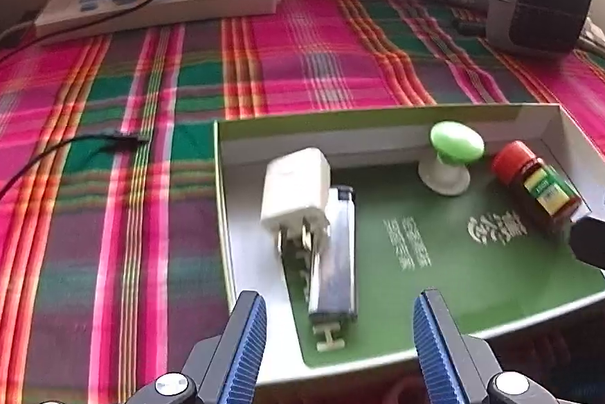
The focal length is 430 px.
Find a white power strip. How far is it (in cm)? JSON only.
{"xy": [158, 5], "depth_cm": 36.8}
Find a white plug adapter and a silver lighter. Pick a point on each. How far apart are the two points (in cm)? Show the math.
White plug adapter: pixel (295, 186), depth: about 21.2 cm
Silver lighter: pixel (335, 262), depth: about 20.4 cm
Offset in the image plane: about 4.2 cm
Depth offset = 21.2 - 20.4 = 0.8 cm
Total distance = sqrt(offset in the image plane^2 + depth offset^2) = sqrt(4.2^2 + 0.8^2) = 4.3 cm
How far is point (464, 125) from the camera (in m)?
0.254
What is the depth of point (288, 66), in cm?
33.8
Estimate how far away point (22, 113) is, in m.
0.271
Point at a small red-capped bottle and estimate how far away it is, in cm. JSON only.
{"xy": [536, 189], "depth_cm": 23.4}
